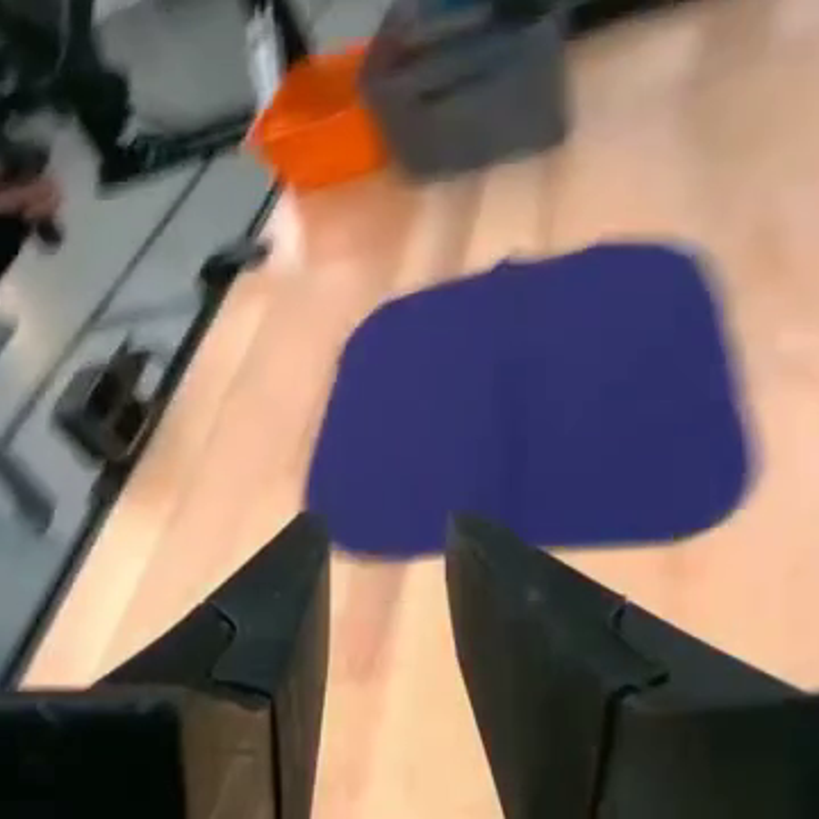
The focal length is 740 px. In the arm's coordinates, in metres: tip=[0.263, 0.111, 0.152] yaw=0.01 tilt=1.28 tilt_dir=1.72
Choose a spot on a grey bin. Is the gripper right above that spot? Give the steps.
Grey bin: at (462, 76)
Where the gripper would land: below the image
Gap right in the image ≈ 0.058 m
Gap up in the image ≈ 0.417 m
Image right, in the arm's axes = (cos(yaw), sin(yaw)) = (cos(0.01), sin(0.01)) = (1.000, 0.010)
Image up, in the arm's axes = (-sin(yaw), cos(yaw)) = (-0.010, 1.000)
Move = gap right × image right + gap up × image up = 0.058 × (1.000, 0.010) + 0.417 × (-0.010, 1.000) = (0.054, 0.418) m
New position = tip + move = (0.263, 0.111) + (0.054, 0.418) = (0.317, 0.529) m
Distance to move = √(0.054² + 0.418²) = 0.421 m
Lined up (within 0.02 m)? 0.421 ≥ 0.02, so no
